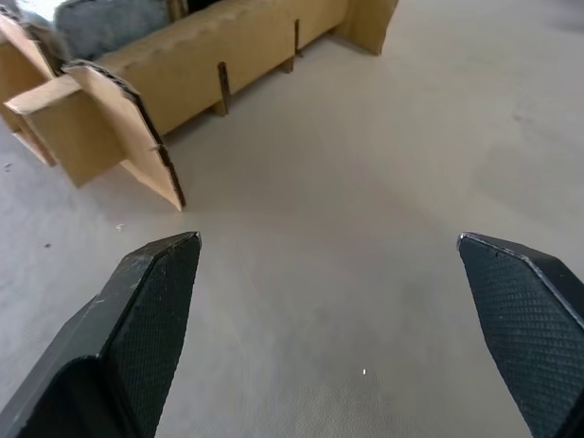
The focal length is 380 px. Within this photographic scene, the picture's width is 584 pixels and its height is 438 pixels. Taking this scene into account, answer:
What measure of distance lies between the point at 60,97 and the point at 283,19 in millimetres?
108

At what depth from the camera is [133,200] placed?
0.499 ft

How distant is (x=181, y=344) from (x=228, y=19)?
0.450ft

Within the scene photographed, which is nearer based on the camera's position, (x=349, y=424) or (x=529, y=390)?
(x=529, y=390)

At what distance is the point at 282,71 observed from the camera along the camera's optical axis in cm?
20.9

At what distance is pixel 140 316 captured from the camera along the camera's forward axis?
0.066 metres

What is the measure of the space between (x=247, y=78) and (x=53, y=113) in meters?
0.086

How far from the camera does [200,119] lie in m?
0.183

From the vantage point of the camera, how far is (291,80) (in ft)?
0.672

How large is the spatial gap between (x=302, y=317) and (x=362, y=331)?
2.0 centimetres

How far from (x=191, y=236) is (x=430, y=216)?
9.4 centimetres

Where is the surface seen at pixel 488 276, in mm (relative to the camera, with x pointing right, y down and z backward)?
(47, 14, -88)

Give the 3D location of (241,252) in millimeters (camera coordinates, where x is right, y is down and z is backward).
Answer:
(-18, 12, -138)

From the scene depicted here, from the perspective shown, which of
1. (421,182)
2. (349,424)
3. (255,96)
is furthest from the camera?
(255,96)

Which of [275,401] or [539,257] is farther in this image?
[275,401]

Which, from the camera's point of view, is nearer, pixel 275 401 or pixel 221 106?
pixel 275 401

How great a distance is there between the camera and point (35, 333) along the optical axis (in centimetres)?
11.9

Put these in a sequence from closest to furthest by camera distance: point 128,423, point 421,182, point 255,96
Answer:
point 128,423 < point 421,182 < point 255,96

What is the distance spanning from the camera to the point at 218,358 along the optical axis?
0.381 feet

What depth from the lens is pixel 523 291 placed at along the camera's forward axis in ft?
0.241

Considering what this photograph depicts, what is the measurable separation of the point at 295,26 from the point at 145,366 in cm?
17.9

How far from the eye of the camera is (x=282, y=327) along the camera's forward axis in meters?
0.123

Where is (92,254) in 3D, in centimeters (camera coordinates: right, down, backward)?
(-7.4, 1.3, -13.7)
